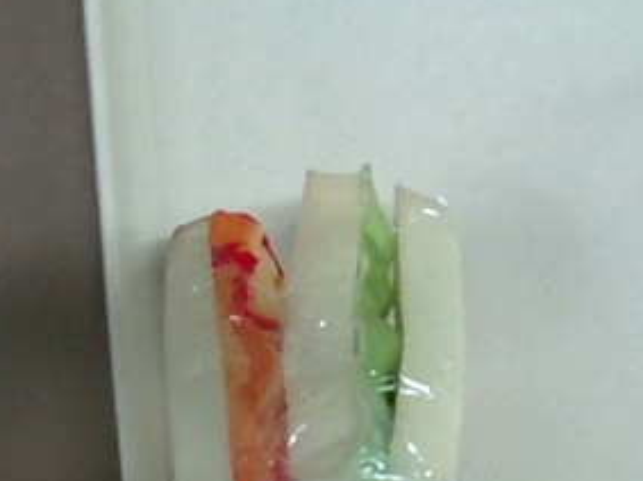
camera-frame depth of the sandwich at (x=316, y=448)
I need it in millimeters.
135
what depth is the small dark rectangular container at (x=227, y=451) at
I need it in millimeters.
small dark rectangular container not visible
